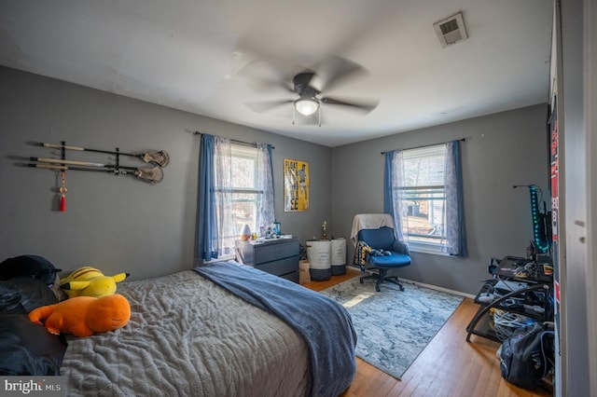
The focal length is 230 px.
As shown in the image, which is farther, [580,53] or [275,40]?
[275,40]

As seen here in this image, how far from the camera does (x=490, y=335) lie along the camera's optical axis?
2215mm

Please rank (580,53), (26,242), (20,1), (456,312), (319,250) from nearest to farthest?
1. (580,53)
2. (20,1)
3. (26,242)
4. (456,312)
5. (319,250)

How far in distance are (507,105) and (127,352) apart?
418 cm

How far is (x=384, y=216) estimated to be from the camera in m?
3.84

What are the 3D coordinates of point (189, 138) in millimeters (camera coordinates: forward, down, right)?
(2949, -775, -1400)

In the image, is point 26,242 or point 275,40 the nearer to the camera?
point 275,40

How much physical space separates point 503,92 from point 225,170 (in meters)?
3.34

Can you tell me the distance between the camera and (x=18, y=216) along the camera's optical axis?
1987mm

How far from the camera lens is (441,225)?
3.41 metres

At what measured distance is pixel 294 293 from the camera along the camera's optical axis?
1.80 metres

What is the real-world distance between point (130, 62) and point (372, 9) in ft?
6.25

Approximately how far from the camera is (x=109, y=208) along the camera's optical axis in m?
2.40

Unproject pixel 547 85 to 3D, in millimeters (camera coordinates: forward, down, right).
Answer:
(2254, -1115, 2447)

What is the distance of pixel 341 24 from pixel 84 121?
2.55 meters

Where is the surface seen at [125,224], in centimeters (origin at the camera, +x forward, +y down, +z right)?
(248, 28, -188)

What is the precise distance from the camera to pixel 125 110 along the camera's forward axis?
8.16 feet

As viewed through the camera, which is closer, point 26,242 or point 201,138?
point 26,242

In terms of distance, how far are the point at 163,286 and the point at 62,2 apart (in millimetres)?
2085

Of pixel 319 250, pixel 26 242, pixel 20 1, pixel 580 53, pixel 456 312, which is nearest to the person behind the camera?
pixel 580 53

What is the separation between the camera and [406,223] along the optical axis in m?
3.76

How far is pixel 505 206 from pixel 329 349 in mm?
2965

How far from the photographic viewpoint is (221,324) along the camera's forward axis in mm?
1424
